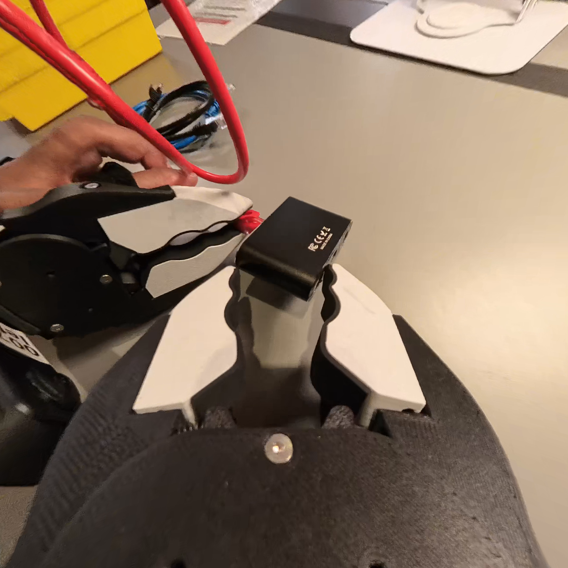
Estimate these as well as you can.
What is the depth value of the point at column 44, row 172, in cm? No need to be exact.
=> 13 centimetres.
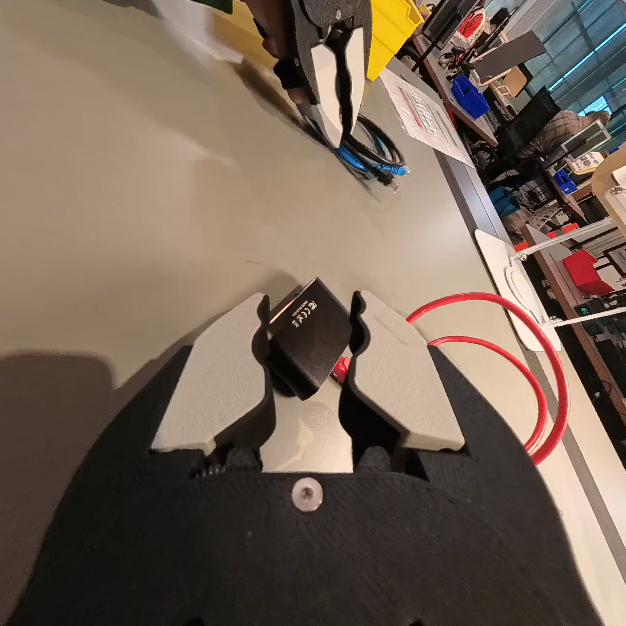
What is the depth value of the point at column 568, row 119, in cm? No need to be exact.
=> 280 centimetres.
